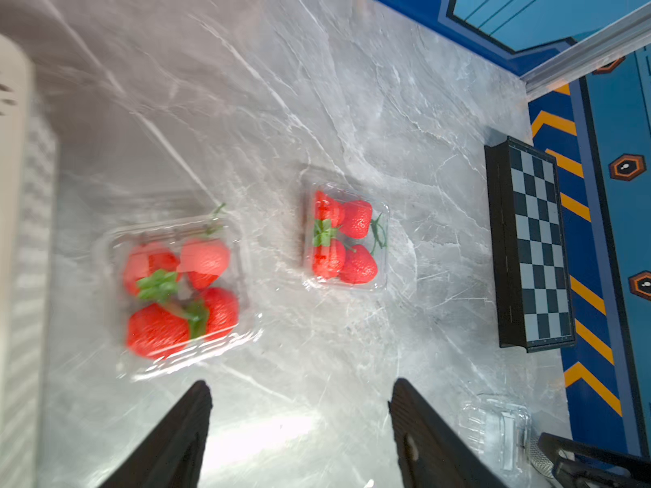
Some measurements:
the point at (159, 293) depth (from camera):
18.3 centimeters
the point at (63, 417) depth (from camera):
17.6 centimeters
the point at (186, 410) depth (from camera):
7.6 centimeters
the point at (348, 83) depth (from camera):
34.7 centimeters
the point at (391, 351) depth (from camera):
33.5 centimeters
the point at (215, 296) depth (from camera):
20.7 centimeters
